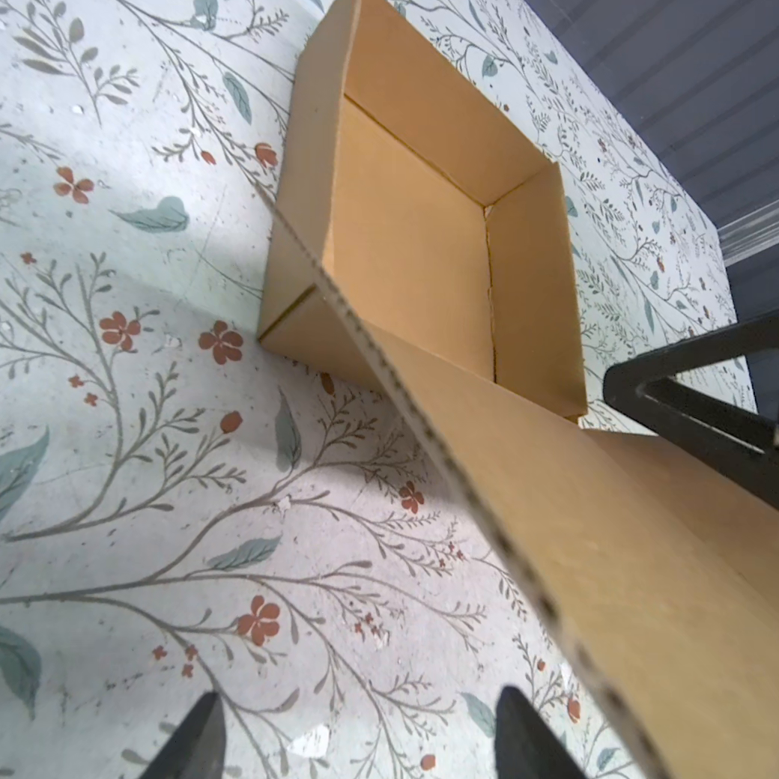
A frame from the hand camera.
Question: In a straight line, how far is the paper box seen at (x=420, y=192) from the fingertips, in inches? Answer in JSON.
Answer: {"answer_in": 10.6}

